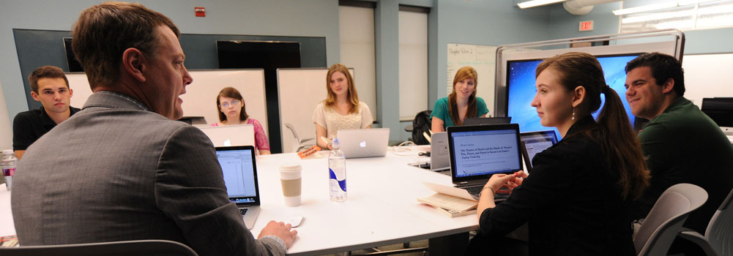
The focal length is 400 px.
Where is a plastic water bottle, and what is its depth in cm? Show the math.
Location: (337, 173)
Edge pixels: (335, 137), (337, 201)
Size in the image = sqrt((337 - 335)^2 + (201 - 137)^2) = 64 px
True size ≈ 21.5 cm
Depth = focal length * true size / size in the image = 400 * 21.5 / 64 = 134.4 cm
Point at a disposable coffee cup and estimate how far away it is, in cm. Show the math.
Location: (291, 183)
Edge pixels: (289, 163), (292, 205)
Size in the image = sqrt((292 - 289)^2 + (205 - 163)^2) = 42 px
True size ≈ 13.9 cm
Depth = focal length * true size / size in the image = 400 * 13.9 / 42 = 132.4 cm
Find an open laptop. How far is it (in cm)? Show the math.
Location: (241, 180)
Edge pixels: (232, 146), (252, 226)
Size in the image = sqrt((252 - 232)^2 + (226 - 146)^2) = 82 px
True size ≈ 26.5 cm
Depth = focal length * true size / size in the image = 400 * 26.5 / 82 = 129.3 cm
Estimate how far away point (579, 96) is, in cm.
112.3
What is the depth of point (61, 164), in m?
0.77
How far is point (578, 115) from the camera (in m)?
1.13
